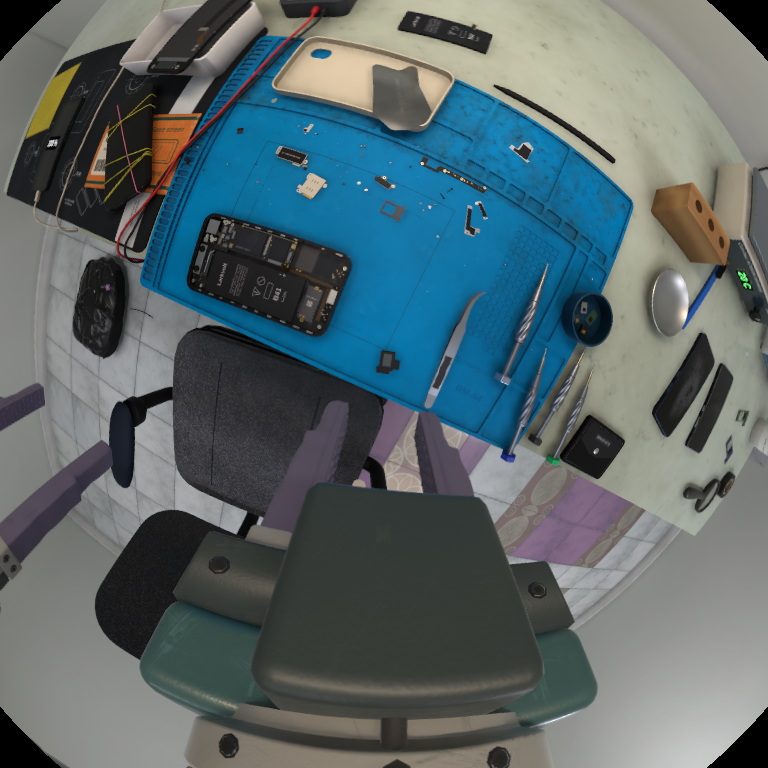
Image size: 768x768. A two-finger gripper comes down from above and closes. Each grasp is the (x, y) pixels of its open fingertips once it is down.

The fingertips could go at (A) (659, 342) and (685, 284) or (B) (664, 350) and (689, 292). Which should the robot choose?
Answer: A

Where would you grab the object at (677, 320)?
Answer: [[665, 339], [670, 265]]

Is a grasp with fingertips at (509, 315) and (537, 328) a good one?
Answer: Yes

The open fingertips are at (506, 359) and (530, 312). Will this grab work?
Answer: No

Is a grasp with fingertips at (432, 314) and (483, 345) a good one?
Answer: Yes

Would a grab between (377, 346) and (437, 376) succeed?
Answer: No

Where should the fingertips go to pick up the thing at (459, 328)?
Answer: [[439, 330], [472, 343]]

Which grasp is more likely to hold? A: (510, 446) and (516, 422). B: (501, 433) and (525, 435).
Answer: B

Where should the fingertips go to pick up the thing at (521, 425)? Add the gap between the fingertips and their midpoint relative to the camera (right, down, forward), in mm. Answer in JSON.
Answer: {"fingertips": [[510, 404], [537, 411]], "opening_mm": 33, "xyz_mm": [138, 24, 275]}

